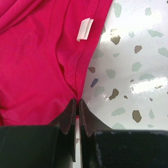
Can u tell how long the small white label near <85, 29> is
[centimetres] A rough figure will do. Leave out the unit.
3

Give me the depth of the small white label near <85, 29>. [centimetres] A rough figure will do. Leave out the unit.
18

